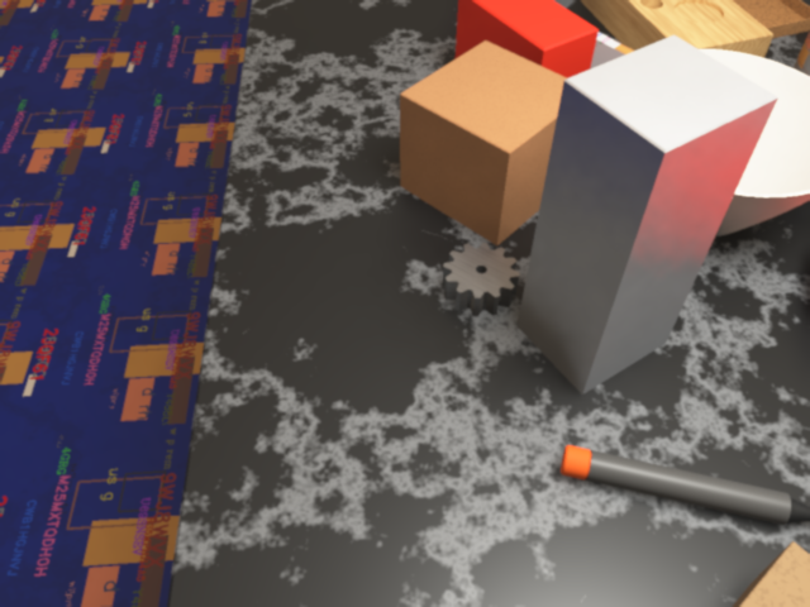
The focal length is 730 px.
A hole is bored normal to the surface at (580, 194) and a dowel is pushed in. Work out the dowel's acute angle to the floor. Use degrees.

0

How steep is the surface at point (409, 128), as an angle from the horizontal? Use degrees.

90

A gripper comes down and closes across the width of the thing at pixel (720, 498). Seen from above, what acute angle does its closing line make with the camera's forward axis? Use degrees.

14

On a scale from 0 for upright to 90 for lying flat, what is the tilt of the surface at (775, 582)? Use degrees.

79

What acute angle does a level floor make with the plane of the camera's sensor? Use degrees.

40

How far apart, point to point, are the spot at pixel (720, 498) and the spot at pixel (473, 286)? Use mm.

185

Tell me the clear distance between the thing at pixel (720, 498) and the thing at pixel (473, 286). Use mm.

104

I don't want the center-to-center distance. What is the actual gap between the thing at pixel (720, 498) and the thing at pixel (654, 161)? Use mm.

41

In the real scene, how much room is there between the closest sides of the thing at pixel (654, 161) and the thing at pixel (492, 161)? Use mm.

64

